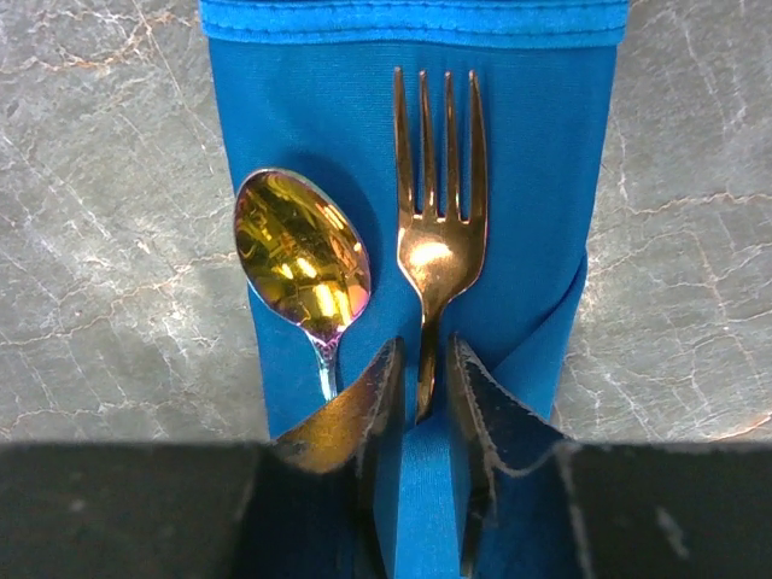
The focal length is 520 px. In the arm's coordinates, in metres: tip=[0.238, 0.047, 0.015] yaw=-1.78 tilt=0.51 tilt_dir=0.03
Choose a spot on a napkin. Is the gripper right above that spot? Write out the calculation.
Napkin: at (308, 54)
Spot straight below the gripper: (426, 349)
Error right in the image ≈ -0.030 m
Error up in the image ≈ 0.078 m
Image right, in the arm's axes = (cos(yaw), sin(yaw)) = (cos(-1.78), sin(-1.78)) = (-0.208, -0.978)
Image up, in the arm's axes = (-sin(yaw), cos(yaw)) = (0.978, -0.208)
Move = error right × image right + error up × image up = -0.030 × (-0.208, -0.978) + 0.078 × (0.978, -0.208) = (0.083, 0.013) m
New position = tip + move = (0.238, 0.047) + (0.083, 0.013) = (0.321, 0.060) m
Length of the move = √(0.083² + 0.013²) = 0.084 m
Lined up (within 0.02 m)? 0.084 ≥ 0.02, so no
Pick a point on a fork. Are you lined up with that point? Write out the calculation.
Fork: at (443, 240)
Spot straight below the gripper: (426, 349)
Error right in the image ≈ 0.004 m
Error up in the image ≈ 0.033 m
Image right, in the arm's axes = (cos(yaw), sin(yaw)) = (cos(-1.78), sin(-1.78)) = (-0.208, -0.978)
Image up, in the arm's axes = (-sin(yaw), cos(yaw)) = (0.978, -0.208)
Move = error right × image right + error up × image up = 0.004 × (-0.208, -0.978) + 0.033 × (0.978, -0.208) = (0.031, -0.011) m
New position = tip + move = (0.238, 0.047) + (0.031, -0.011) = (0.269, 0.036) m
Length of the move = √(0.031² + (-0.011)²) = 0.033 m
Lined up (within 0.02 m)? 0.033 ≥ 0.02, so no
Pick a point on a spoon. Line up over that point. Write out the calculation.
Spoon: at (304, 262)
Spot straight below the gripper: (426, 349)
Error right in the image ≈ -0.031 m
Error up in the image ≈ 0.027 m
Image right, in the arm's axes = (cos(yaw), sin(yaw)) = (cos(-1.78), sin(-1.78)) = (-0.208, -0.978)
Image up, in the arm's axes = (-sin(yaw), cos(yaw)) = (0.978, -0.208)
Move = error right × image right + error up × image up = -0.031 × (-0.208, -0.978) + 0.027 × (0.978, -0.208) = (0.033, 0.025) m
New position = tip + move = (0.238, 0.047) + (0.033, 0.025) = (0.271, 0.072) m
Length of the move = √(0.033² + 0.025²) = 0.041 m
Lined up before moving (within 0.02 m)? 0.041 ≥ 0.02, so no
